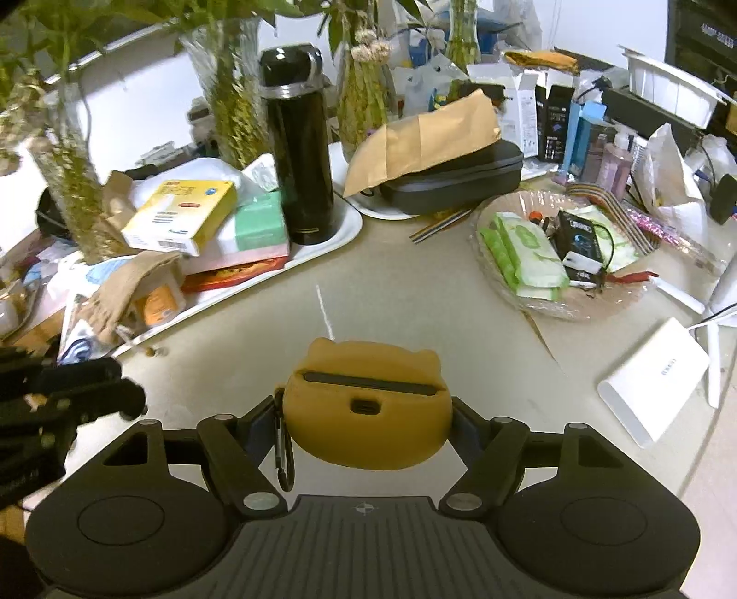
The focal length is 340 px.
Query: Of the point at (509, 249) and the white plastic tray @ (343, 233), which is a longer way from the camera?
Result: white plastic tray @ (343, 233)
